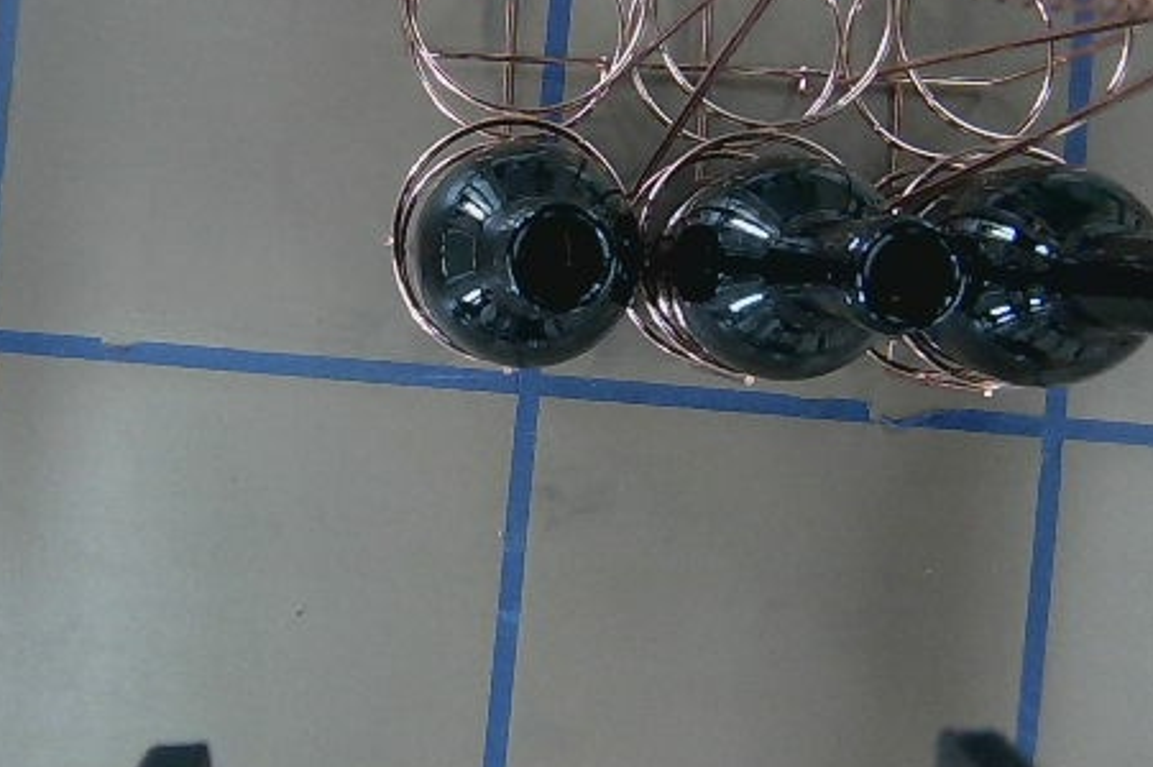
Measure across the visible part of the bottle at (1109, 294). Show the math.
Physical span: about 5.6 cm
Edges: (1104, 179), (1112, 363)
Span in the image = sqrt((1112 - 1104)^2 + (363 - 179)^2) = 184 px
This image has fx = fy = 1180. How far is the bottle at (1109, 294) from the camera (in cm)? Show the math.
Depth = focal length * physical span / span in the image = 1180 * 5.6 / 184 = 35.9 cm
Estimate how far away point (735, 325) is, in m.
0.363
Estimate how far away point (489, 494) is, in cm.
52.5
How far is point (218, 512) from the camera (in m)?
0.521
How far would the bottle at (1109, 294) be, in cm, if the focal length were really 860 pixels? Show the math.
Depth = focal length * physical span / span in the image = 860 * 5.6 / 184 = 26.2 cm
